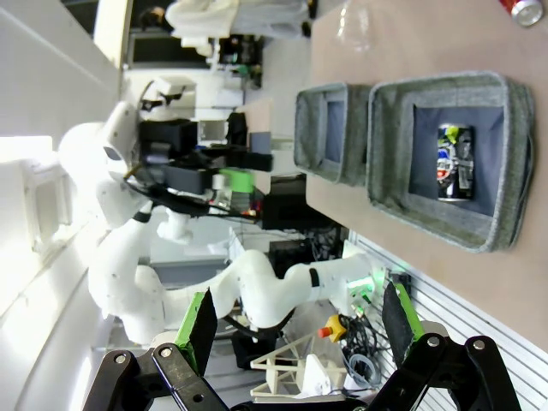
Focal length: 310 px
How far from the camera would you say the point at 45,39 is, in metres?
2.01

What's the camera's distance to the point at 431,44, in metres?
0.44

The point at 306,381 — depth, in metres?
1.11

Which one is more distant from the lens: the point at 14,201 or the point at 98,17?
point at 98,17

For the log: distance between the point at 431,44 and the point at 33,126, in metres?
2.89

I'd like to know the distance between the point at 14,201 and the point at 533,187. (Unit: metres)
2.69

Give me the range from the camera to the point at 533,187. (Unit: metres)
0.30

